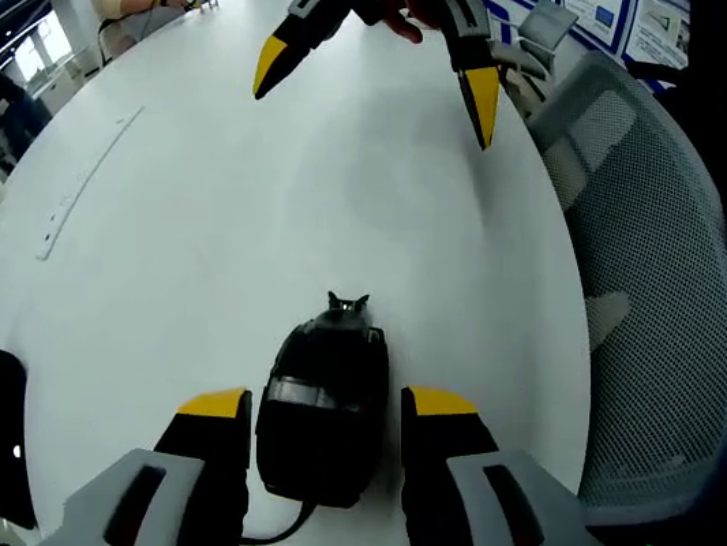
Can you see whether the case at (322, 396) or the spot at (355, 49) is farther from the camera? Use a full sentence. As for the case at (322, 396) and the spot at (355, 49), the farther away is the spot at (355, 49).
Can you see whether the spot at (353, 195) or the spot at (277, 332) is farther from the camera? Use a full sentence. As for the spot at (353, 195) and the spot at (277, 332), the farther away is the spot at (353, 195).
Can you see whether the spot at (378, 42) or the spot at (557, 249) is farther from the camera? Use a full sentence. As for the spot at (378, 42) and the spot at (557, 249), the farther away is the spot at (378, 42).
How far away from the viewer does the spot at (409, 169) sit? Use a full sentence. Judging by eye, the spot at (409, 169) is 9.6 inches from the camera.
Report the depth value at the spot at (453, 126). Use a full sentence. The distance from the camera to the spot at (453, 126) is 11.0 inches.
